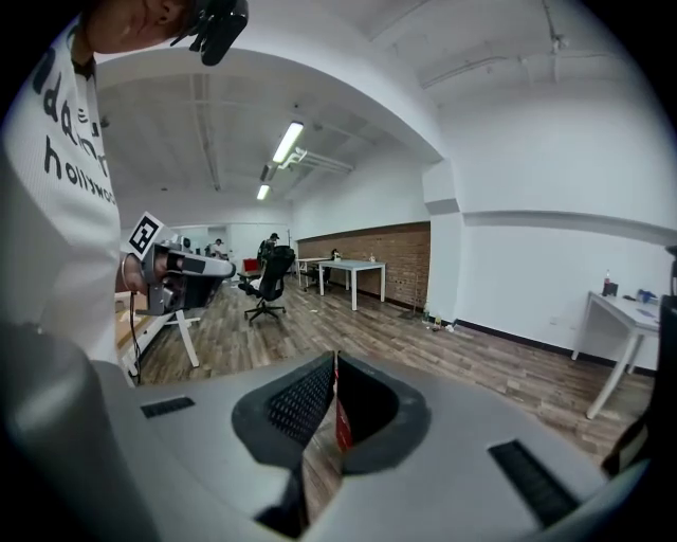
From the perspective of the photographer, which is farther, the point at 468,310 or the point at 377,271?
the point at 377,271

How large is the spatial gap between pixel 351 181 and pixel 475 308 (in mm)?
3255

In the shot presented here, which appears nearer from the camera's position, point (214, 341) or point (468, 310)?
point (214, 341)

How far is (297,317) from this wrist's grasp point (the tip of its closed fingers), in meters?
2.43

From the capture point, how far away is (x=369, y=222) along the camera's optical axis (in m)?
2.95

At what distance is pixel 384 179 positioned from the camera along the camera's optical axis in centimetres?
251.9

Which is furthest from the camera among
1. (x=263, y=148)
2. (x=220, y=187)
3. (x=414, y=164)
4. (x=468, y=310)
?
(x=220, y=187)

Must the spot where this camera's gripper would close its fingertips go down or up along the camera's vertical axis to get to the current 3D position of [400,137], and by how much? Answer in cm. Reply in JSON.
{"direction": "up", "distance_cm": 140.5}

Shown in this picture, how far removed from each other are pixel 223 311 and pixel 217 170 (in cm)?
368.3

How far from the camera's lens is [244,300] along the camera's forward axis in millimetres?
3117

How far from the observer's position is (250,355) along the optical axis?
4.632ft

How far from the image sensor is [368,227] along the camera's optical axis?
299.2cm

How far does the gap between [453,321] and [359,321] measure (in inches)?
50.55

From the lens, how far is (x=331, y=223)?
4012 mm

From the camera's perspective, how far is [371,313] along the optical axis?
96.19 inches

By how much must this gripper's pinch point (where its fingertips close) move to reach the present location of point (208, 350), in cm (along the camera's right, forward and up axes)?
(-139.6, 126.7, -78.3)

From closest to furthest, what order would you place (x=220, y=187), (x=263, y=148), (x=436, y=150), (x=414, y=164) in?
(x=436, y=150), (x=414, y=164), (x=263, y=148), (x=220, y=187)

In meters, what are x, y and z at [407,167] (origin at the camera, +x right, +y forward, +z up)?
(1.106, 2.122, 1.676)

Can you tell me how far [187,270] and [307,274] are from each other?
11.970 feet

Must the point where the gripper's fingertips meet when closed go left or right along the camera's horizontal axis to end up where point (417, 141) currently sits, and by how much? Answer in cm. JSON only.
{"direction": "right", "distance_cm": 82.4}

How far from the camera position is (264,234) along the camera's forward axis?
5671mm

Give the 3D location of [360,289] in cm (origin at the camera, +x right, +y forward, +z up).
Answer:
(51.0, 352.7, -33.6)

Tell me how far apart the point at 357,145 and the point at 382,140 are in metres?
0.56

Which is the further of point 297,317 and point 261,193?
point 261,193

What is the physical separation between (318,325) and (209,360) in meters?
1.35

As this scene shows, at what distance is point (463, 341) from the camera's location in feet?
4.84

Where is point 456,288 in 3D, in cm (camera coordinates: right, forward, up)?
(149.0, 173.0, -17.5)
